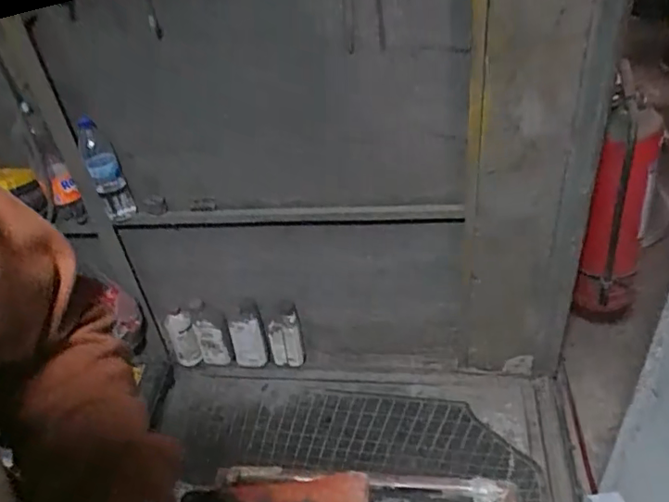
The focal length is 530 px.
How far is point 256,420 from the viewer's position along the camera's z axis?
153.4cm

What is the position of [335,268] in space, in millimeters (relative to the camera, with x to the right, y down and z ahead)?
(4, 44, 1380)

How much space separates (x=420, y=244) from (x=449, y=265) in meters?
0.102

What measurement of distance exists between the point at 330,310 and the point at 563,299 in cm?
60.1

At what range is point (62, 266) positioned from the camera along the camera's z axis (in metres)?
0.358

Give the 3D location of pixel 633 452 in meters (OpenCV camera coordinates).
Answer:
(0.448, 0.302, 0.800)

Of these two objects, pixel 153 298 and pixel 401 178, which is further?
pixel 153 298

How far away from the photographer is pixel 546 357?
1421 mm

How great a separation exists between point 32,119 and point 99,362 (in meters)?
1.013

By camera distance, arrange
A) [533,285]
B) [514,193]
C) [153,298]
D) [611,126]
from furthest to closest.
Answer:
[153,298], [533,285], [514,193], [611,126]

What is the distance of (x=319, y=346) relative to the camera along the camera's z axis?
5.193 feet

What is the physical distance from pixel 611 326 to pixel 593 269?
0.415 meters

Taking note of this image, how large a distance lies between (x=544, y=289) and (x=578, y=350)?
1.088 feet

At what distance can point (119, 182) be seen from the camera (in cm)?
130.6

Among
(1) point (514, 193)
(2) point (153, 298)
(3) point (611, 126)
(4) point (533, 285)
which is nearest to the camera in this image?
(3) point (611, 126)

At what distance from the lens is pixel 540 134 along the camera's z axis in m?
1.134

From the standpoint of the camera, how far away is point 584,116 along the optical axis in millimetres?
1092

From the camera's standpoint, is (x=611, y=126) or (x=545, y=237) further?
(x=545, y=237)

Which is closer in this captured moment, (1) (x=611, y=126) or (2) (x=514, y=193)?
(1) (x=611, y=126)

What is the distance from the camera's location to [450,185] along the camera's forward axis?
123.9 cm

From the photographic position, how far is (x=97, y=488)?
32.0 centimetres

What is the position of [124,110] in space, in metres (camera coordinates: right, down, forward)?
(-0.507, -0.339, 1.291)

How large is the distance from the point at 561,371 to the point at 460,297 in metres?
0.406
